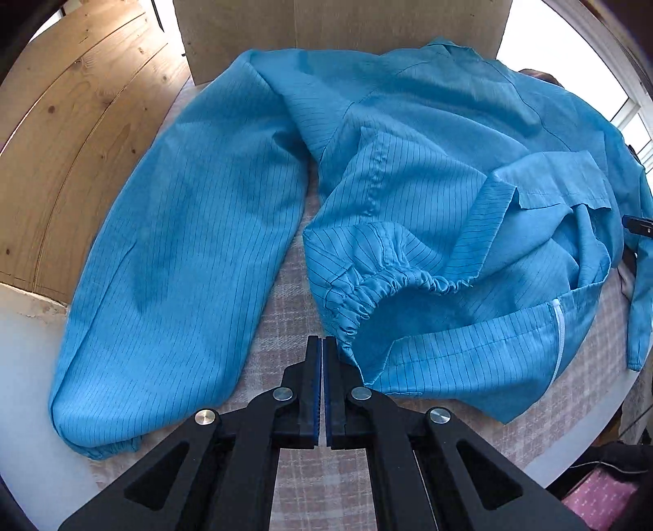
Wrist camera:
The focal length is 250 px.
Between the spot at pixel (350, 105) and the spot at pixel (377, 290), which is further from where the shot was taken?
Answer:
Of the spot at pixel (377, 290) and the spot at pixel (350, 105), the one farther from the camera is the spot at pixel (350, 105).
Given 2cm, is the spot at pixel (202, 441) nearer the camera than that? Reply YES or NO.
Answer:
NO.
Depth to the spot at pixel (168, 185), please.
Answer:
From where the picture was taken, the spot at pixel (168, 185) is about 17.2cm away.
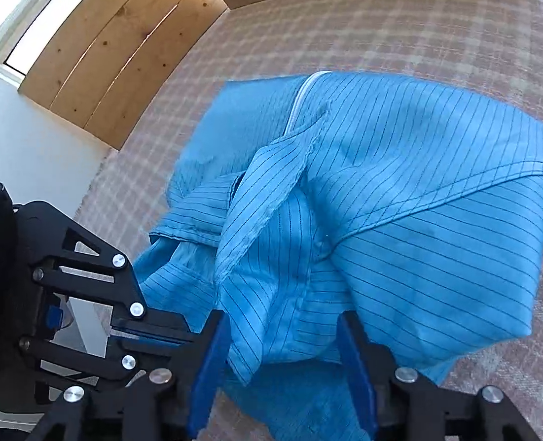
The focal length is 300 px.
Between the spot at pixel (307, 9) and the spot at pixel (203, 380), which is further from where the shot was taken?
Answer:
Of the spot at pixel (203, 380) and the spot at pixel (307, 9), the one farther from the camera is the spot at pixel (307, 9).
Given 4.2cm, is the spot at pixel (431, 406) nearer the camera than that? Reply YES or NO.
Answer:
NO.
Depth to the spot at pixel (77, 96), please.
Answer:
From where the picture was taken, the spot at pixel (77, 96) is about 50.7cm away.
